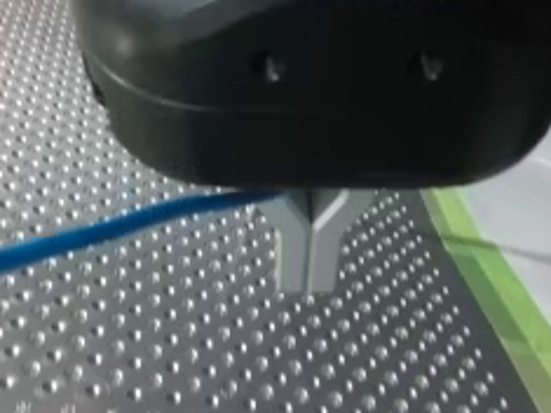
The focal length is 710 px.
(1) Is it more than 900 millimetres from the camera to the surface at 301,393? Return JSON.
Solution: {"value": false}
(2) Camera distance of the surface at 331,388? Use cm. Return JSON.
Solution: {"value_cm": 39.0}
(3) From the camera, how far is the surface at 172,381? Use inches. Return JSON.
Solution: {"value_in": 14.1}
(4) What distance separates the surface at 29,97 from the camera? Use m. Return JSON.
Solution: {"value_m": 0.553}
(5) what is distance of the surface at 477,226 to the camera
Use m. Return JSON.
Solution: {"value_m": 0.603}
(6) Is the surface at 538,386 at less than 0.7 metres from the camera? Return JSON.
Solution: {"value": true}
